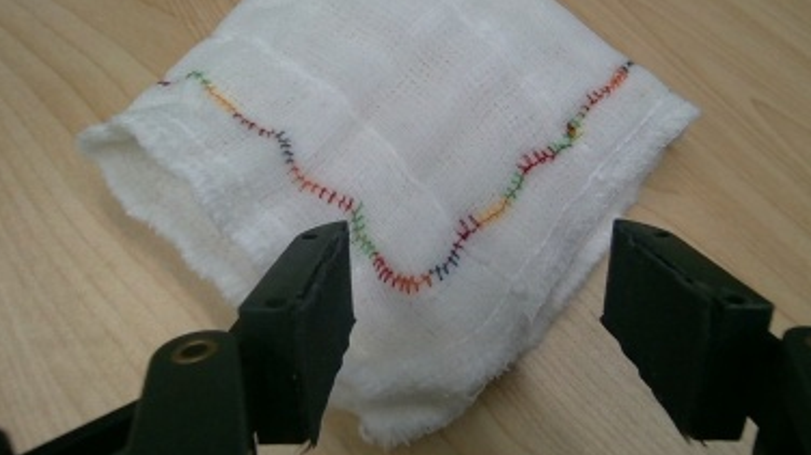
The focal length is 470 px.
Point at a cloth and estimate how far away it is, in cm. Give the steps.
Pixel: (400, 100)
Endpoints: (243, 2), (563, 304)
Span in the image = √((563 - 243)² + (304 - 2)²) = 440 px
Physical span ≈ 15.5 cm
Distance = focal length · physical span / span in the image = 470 · 15.5 / 440 = 16.6 cm
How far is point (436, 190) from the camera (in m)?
0.147
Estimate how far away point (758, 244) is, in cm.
15.8
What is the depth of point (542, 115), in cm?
16.1
